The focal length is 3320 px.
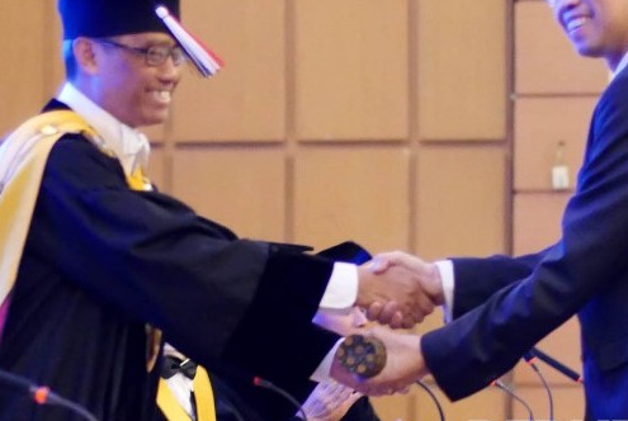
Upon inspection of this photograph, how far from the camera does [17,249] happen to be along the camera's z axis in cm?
677

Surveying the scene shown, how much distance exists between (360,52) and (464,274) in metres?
8.26

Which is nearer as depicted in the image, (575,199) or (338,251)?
(575,199)

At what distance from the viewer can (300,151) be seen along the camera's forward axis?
16209 mm

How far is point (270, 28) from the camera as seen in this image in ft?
53.0

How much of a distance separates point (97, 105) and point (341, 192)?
8772 mm

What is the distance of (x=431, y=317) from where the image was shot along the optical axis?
15623mm

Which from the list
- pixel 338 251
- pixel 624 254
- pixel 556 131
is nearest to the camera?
pixel 624 254

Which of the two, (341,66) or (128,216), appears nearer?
(128,216)

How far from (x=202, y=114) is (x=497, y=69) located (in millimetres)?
1477

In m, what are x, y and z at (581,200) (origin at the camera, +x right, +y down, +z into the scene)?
(0.52, -0.02, 6.37)

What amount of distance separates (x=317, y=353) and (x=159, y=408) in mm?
2813

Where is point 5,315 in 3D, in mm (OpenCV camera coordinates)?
(-625, 212, 6733)

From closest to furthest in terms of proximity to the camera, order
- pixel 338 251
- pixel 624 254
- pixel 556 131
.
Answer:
1. pixel 624 254
2. pixel 338 251
3. pixel 556 131

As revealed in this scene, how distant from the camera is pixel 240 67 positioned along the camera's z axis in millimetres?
16185

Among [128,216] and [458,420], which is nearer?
[128,216]

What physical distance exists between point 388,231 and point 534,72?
3.45 feet

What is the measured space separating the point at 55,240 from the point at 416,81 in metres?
9.35

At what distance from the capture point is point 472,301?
788 cm

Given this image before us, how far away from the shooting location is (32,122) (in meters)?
7.18

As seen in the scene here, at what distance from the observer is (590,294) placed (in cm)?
627

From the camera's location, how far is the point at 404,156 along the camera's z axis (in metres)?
16.1

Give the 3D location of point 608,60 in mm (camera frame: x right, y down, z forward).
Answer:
(608, -311, 6844)
